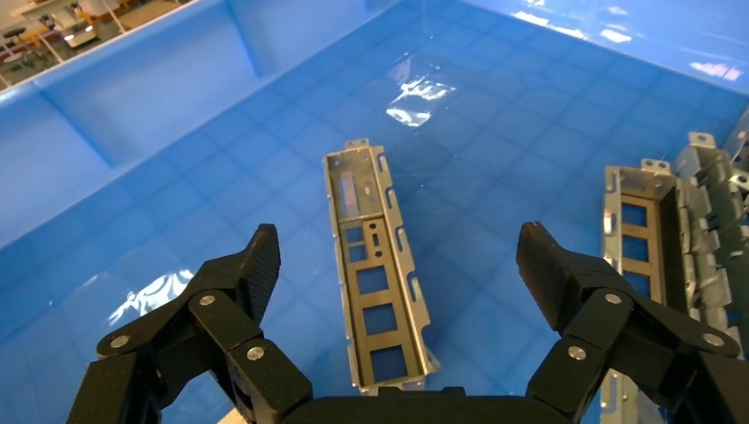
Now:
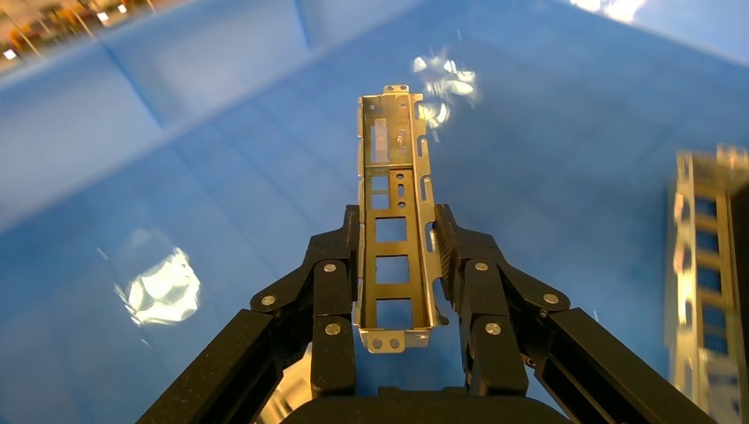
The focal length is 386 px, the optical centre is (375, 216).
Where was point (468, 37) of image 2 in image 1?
[417, 56]
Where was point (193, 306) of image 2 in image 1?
hidden
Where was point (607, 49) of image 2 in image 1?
[550, 60]
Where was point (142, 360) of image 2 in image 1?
hidden
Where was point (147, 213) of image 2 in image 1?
[97, 259]
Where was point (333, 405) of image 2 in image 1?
on the gripper
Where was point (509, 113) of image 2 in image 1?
[459, 130]
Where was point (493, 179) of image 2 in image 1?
[446, 198]
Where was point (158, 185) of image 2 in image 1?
[109, 229]
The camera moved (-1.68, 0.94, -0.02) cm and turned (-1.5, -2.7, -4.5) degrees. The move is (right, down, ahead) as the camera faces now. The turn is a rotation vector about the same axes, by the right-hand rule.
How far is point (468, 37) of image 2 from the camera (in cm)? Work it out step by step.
Match in image 1: (417, 56)
Lens distortion: small
With the camera's turn undone = (417, 56) rotated by (1.5, 2.7, 4.5) degrees = (449, 47)
Shift in x = 449 - 468 = -19 px
Pixels from centre = 449 - 375 = 74 px
Depth = (focal length × move right - pixels from centre × move ahead) / shift = (386 × (-1.68) - 74 × (-0.02)) / (-19) = (-648.48 - (-1.48)) / (-19) = -647 / (-19) = 34.1 cm
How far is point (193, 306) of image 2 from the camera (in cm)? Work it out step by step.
Match in image 1: hidden, so can't triangulate
Depth ≈ 21.3 cm
